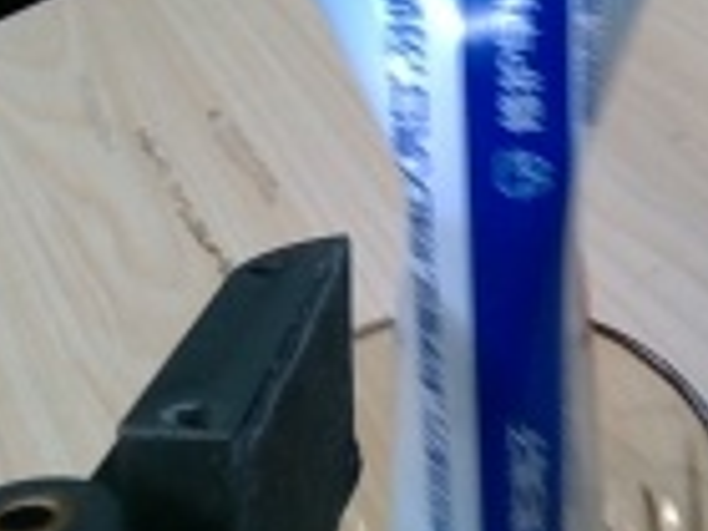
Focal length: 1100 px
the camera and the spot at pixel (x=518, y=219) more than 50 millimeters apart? Yes.
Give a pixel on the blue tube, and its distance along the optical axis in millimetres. (x=513, y=139), 97 millimeters
